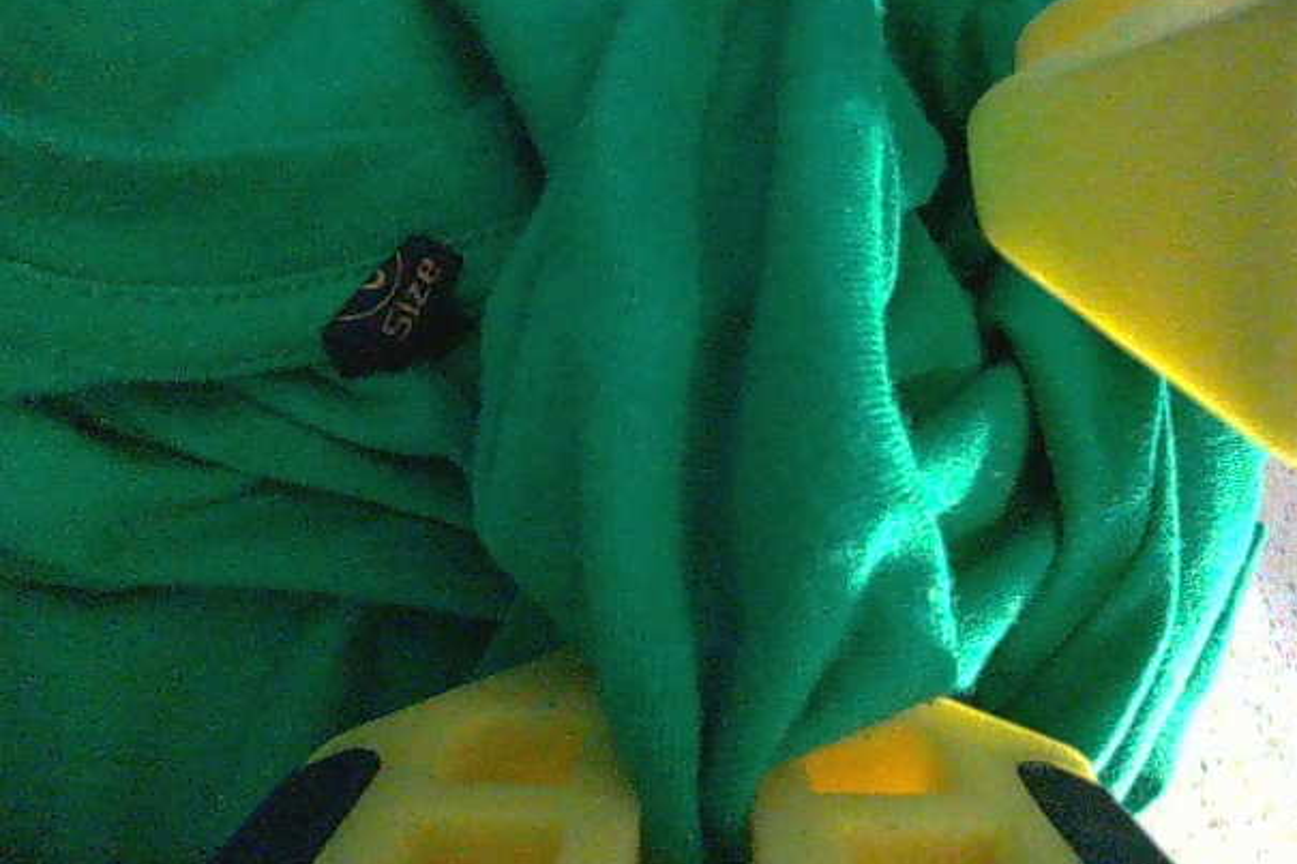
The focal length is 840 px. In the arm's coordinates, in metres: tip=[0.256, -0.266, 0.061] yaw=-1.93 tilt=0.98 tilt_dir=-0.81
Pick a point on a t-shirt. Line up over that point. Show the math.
T-shirt: pixel (708, 391)
Where the gripper would land: (697, 672)
Offset right in the picture ≈ -0.018 m
Offset up in the picture ≈ 0.020 m
Picture right, in the arm's axes = (cos(yaw), sin(yaw)) = (cos(-1.93), sin(-1.93)) = (-0.352, -0.936)
Picture up, in the arm's axes = (-sin(yaw), cos(yaw)) = (0.936, -0.352)
Move = offset right × picture right + offset up × picture up = -0.018 × (-0.352, -0.936) + 0.020 × (0.936, -0.352) = (0.025, 0.010) m
New position = tip + move = (0.256, -0.266) + (0.025, 0.010) = (0.281, -0.256) m
Distance to move = √(0.025² + 0.010²) = 0.027 m
Lined up already (within 0.02 m)? 0.027 ≥ 0.02, so no
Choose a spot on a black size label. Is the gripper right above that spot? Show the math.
Black size label: pixel (397, 303)
Where the gripper would land: (697, 672)
Offset right in the picture ≈ -0.035 m
Offset up in the picture ≈ 0.040 m
Picture right, in the arm's axes = (cos(yaw), sin(yaw)) = (cos(-1.93), sin(-1.93)) = (-0.352, -0.936)
Picture up, in the arm's axes = (-sin(yaw), cos(yaw)) = (0.936, -0.352)
Move = offset right × picture right + offset up × picture up = -0.035 × (-0.352, -0.936) + 0.040 × (0.936, -0.352) = (0.050, 0.019) m
New position = tip + move = (0.256, -0.266) + (0.050, 0.019) = (0.306, -0.247) m
Distance to move = √(0.050² + 0.019²) = 0.053 m
Lined up (within 0.02 m)? 0.053 ≥ 0.02, so no
